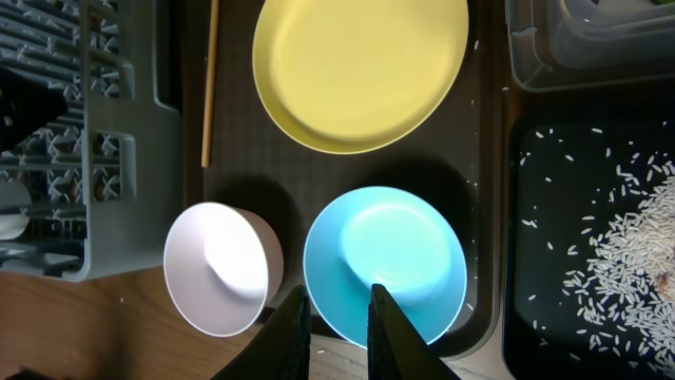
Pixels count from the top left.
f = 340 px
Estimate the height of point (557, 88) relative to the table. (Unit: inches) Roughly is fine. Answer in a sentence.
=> Its height is 0 in.
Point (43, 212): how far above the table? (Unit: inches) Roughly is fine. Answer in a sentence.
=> It's 1 in up.
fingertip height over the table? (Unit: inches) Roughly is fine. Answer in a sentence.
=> The tips are 8 in up.
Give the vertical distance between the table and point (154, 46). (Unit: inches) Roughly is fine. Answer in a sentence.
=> It's 1 in up.
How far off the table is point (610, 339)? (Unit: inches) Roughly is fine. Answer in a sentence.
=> Its height is 0 in.
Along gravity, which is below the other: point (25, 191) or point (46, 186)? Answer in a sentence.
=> It's point (46, 186).
